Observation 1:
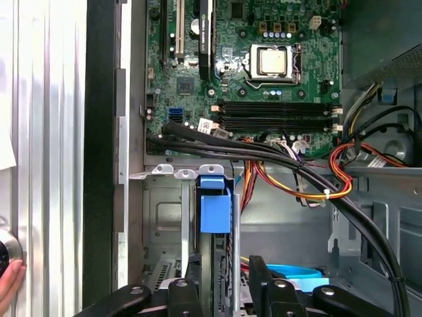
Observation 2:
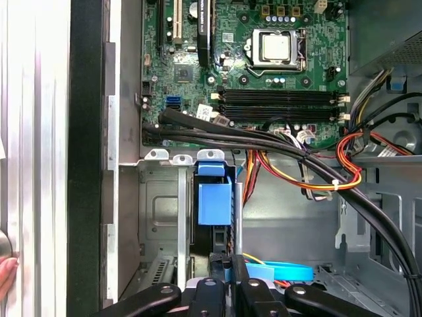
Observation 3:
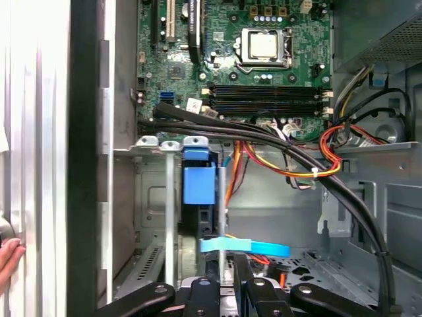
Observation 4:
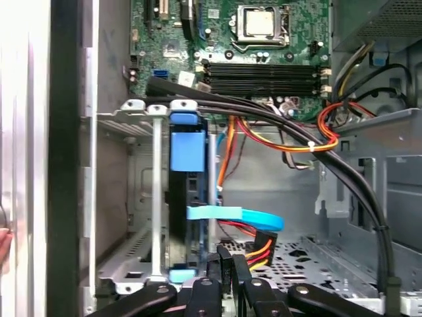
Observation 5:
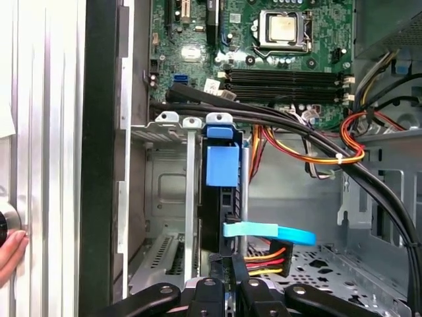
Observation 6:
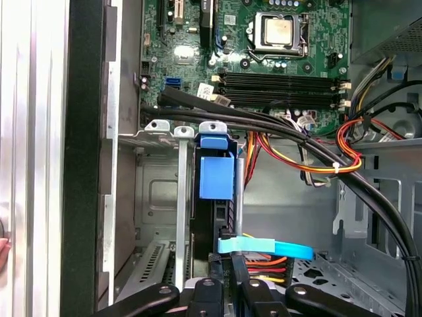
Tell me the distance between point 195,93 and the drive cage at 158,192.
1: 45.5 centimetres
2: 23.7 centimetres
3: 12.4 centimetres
3
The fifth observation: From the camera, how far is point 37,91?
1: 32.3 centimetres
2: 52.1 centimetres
1
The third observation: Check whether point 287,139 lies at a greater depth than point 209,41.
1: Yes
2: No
2
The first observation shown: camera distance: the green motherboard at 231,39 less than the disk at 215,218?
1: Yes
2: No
2
